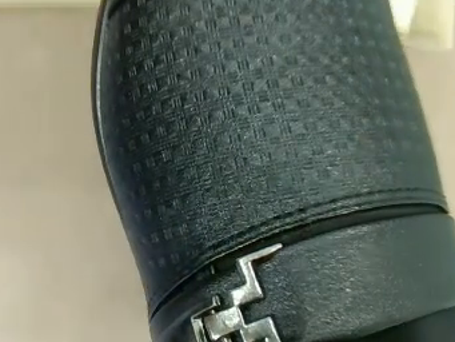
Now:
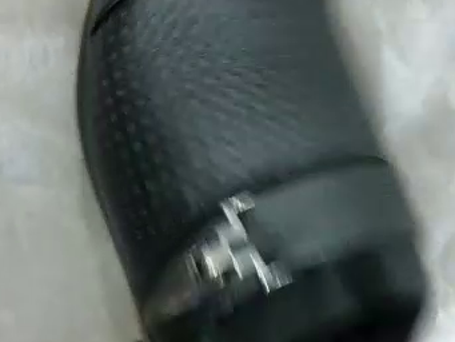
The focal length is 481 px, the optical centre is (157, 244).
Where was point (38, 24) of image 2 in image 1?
out of view
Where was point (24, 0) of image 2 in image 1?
out of view
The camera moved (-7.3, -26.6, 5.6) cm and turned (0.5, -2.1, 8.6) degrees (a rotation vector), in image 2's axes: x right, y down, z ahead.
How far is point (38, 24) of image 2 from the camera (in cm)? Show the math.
In image 1: out of view, so can't triangulate
Estimated depth ≈ 19.9 cm
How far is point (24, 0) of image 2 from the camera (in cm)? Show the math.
In image 1: out of view, so can't triangulate
Estimated depth ≈ 19.4 cm
